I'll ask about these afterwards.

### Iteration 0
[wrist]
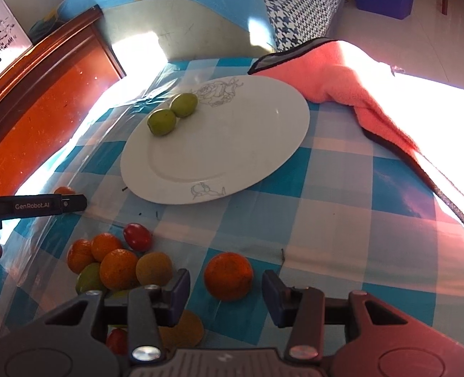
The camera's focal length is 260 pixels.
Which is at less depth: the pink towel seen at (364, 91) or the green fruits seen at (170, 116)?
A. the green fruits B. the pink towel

B. the pink towel

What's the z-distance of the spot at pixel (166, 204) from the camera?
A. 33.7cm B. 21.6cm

B. 21.6cm


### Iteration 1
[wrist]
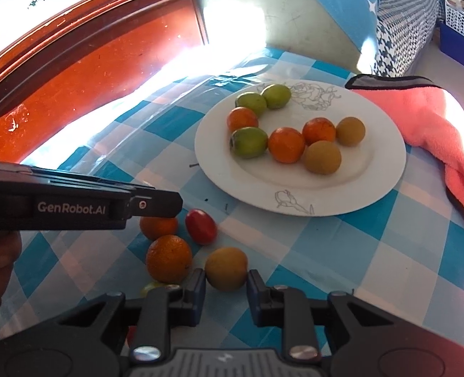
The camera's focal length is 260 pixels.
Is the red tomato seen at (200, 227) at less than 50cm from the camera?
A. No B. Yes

B. Yes

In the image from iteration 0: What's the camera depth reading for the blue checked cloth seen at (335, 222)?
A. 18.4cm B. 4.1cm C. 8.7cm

A. 18.4cm

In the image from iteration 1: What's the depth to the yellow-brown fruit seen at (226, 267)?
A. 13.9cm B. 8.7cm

A. 13.9cm

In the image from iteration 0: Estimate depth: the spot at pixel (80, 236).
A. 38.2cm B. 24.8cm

B. 24.8cm

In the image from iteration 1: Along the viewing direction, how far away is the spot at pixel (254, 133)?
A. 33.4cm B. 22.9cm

B. 22.9cm

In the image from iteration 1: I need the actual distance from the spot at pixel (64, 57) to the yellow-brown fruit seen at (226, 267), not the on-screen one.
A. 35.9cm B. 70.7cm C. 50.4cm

A. 35.9cm

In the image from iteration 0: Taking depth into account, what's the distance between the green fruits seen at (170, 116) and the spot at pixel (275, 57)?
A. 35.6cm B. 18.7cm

B. 18.7cm

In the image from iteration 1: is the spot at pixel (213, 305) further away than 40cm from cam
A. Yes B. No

B. No

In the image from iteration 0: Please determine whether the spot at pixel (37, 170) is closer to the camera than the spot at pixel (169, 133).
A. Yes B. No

B. No

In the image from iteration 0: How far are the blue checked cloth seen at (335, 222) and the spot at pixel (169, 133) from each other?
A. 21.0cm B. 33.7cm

A. 21.0cm

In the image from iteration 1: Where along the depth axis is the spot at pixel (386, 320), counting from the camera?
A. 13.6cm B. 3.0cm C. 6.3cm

C. 6.3cm

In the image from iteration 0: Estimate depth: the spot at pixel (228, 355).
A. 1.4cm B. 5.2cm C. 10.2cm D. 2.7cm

B. 5.2cm

